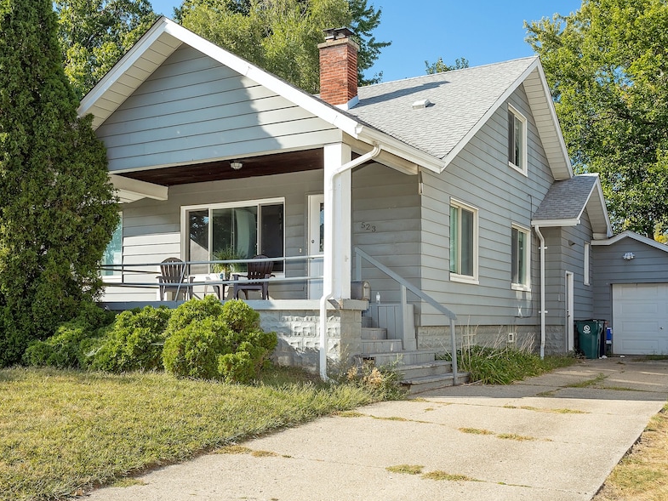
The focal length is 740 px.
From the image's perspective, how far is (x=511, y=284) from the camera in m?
15.5

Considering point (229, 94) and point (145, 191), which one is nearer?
point (229, 94)

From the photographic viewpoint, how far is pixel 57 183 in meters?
10.6

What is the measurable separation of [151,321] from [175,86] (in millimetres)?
3869

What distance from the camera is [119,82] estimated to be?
11.4 meters

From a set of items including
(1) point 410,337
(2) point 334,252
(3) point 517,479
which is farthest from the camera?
(1) point 410,337

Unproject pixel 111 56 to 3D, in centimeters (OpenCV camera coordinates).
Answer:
(-905, -792, 3040)

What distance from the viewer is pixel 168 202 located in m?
14.6

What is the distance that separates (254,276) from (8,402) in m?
5.87

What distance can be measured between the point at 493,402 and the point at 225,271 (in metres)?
6.05

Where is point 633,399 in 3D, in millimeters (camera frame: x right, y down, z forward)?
(4010, 1993, 9794)

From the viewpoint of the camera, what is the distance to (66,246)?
10583 millimetres

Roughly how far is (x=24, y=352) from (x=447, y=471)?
6.82 meters

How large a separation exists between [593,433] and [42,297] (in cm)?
734

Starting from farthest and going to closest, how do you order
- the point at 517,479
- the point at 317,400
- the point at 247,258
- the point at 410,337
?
the point at 247,258 > the point at 410,337 > the point at 317,400 > the point at 517,479

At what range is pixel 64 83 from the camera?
11041mm

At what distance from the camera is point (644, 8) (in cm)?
2482

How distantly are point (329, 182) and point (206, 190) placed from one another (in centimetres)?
518

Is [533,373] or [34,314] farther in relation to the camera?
[533,373]

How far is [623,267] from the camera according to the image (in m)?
20.0

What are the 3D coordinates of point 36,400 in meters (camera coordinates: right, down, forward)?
(-2.89, 1.45, 7.29)

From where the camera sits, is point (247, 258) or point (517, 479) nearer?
point (517, 479)

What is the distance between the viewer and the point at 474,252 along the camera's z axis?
13.8m
